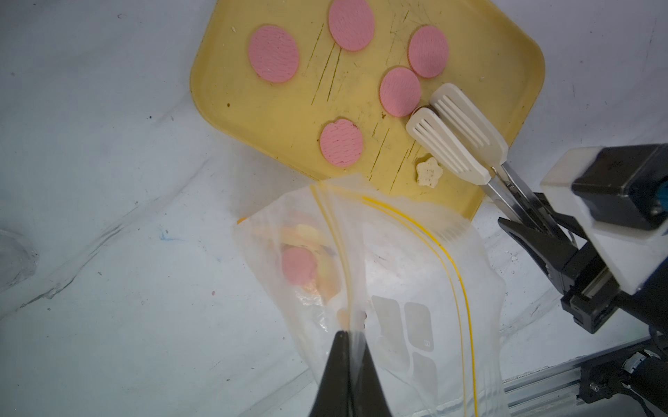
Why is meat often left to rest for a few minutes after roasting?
Resting helps the meat keep its juices when it is cut.
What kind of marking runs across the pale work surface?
It has grey, marble-like veins.
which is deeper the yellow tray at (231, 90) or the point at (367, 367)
yellow tray at (231, 90)
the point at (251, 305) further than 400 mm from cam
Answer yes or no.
no
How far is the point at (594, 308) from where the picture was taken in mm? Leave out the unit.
162
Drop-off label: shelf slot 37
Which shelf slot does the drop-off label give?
Shelf slot 37
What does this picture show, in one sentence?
Robot grippers work over a white marbled surface, with one holding an open clear plastic bag and another holding white slotted tongs over a yellow tray of round pink pieces.
